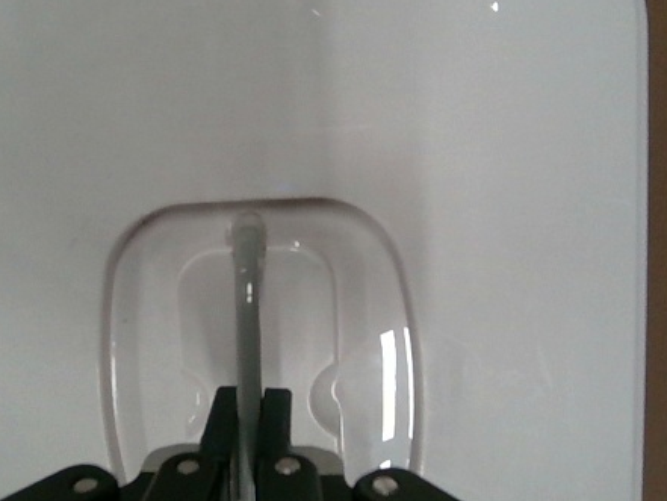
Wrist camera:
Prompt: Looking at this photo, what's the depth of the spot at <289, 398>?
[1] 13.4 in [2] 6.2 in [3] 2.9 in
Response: [2] 6.2 in

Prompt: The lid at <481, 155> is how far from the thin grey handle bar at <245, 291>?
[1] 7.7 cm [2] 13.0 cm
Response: [1] 7.7 cm

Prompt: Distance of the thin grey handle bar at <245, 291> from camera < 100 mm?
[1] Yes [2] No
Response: [2] No

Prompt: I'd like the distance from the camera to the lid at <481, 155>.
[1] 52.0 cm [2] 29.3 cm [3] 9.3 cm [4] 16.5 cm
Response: [4] 16.5 cm

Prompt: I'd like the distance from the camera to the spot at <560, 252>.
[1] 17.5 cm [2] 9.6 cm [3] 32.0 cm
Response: [1] 17.5 cm

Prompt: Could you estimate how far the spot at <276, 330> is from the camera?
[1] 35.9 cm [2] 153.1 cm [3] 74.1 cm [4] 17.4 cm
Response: [4] 17.4 cm

